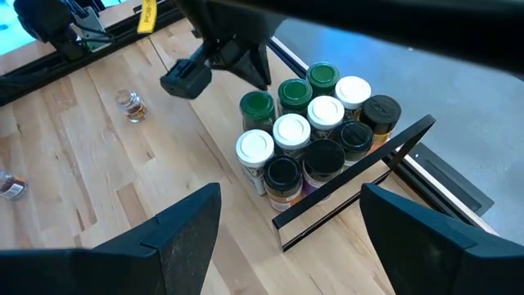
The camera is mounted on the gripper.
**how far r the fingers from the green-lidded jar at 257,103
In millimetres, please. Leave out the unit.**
242

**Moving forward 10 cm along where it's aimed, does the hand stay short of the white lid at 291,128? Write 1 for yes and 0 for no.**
1

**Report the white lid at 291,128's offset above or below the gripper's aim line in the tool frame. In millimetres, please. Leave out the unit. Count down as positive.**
33

